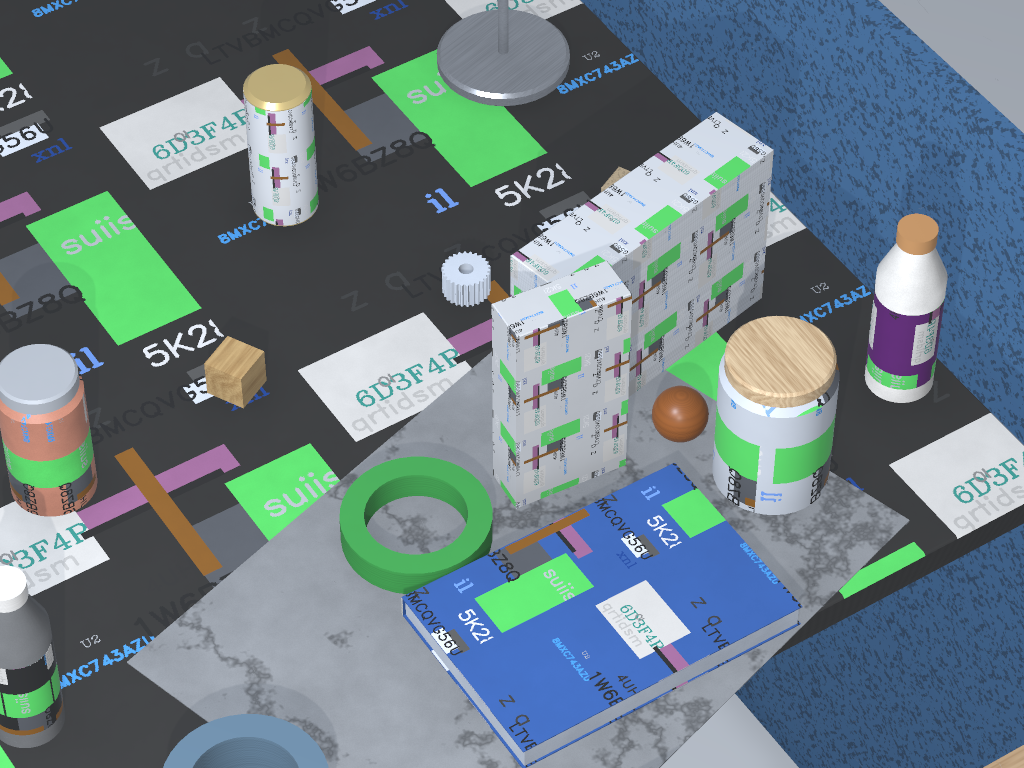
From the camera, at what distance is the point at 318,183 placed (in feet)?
8.771

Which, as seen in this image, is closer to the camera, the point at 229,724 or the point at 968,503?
the point at 229,724

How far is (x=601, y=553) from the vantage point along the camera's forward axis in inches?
93.87

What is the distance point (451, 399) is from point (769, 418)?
282 millimetres

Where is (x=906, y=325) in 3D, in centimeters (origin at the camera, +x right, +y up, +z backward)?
(29.3, 4.3, -244.9)

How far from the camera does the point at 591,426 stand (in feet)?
7.921

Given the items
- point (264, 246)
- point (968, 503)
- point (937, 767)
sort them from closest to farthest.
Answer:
point (968, 503) < point (264, 246) < point (937, 767)

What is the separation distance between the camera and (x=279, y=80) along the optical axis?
8.395 feet

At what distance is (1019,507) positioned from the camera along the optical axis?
96.31 inches

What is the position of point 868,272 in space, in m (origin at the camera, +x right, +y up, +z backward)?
(0.304, 0.095, -2.812)

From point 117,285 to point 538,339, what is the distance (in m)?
0.436

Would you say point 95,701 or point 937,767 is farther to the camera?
point 937,767

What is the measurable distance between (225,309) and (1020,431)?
0.659m

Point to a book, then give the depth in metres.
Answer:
(600,613), 2.347 metres

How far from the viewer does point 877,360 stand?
2.491 m

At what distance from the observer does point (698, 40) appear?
9.532 ft

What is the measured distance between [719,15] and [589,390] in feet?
1.913

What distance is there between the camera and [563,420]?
239.3cm
